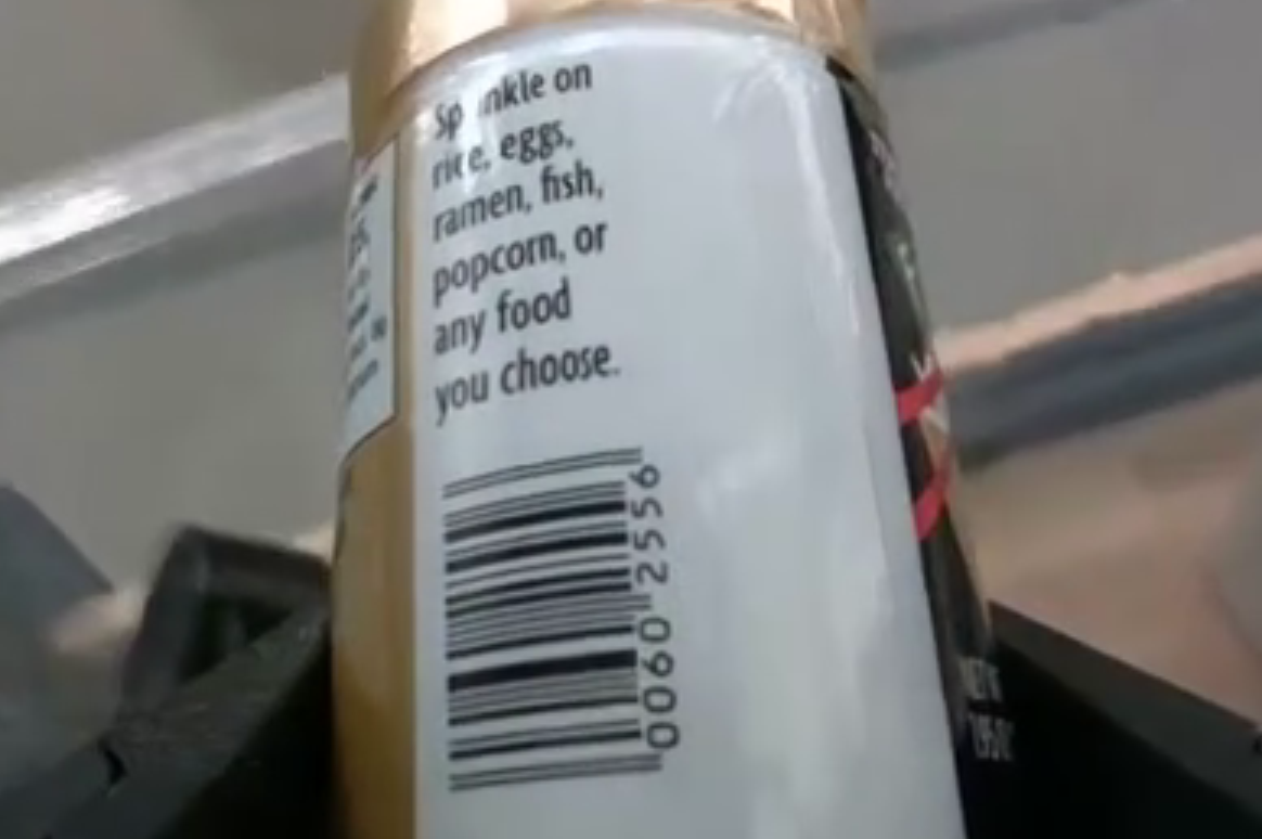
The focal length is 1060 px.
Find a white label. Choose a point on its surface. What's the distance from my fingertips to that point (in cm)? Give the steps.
Where the fingertips would meet: at (640, 646), depth ≈ 11.0 cm
White label: at (687, 743), depth ≈ 7.2 cm
Forward = object depth - fingertip depth = 7.2 - 11.0 = -3.8 cm
Right of the fingertips ≈ 0.0 cm
Down from the fingertips ≈ 0.0 cm
Distance = √(forward² + right² + down²) = √((-3.8)² + 0.0² + 0.0²) = 3.8 cm
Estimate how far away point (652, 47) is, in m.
0.089
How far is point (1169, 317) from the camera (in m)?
0.273
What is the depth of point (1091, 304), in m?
0.277
